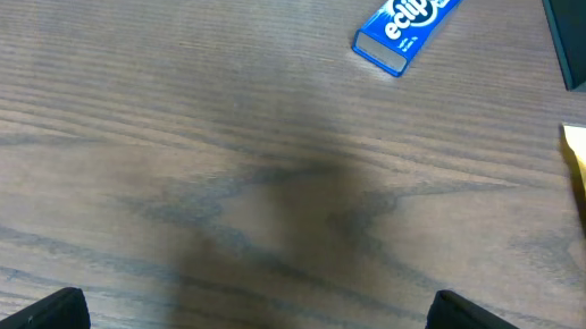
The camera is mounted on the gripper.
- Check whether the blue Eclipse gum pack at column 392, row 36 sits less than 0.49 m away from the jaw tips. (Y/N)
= Y
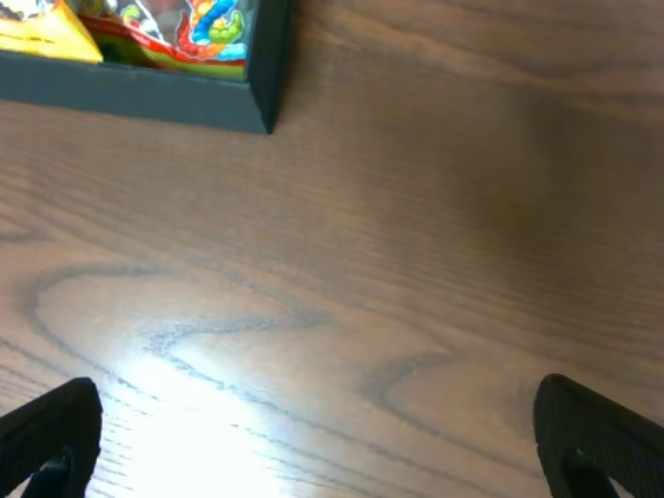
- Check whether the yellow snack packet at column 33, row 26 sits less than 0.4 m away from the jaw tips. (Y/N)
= Y
